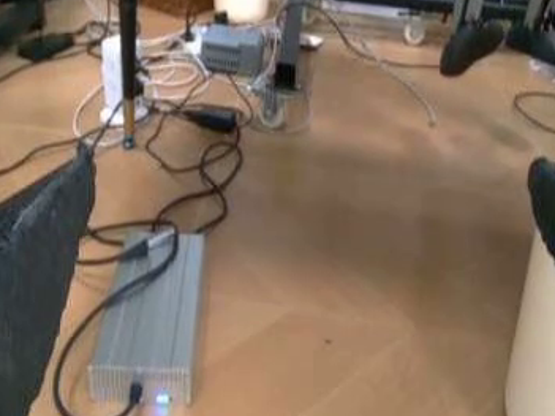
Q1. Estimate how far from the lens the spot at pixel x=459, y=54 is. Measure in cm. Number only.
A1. 117.2

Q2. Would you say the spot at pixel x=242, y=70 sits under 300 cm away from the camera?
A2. yep

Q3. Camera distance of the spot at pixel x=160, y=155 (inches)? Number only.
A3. 46.5

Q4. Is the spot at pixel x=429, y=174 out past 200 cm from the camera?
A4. nope

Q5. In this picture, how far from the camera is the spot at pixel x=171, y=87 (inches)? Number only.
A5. 57.5

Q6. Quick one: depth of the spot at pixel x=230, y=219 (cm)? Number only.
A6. 102.4

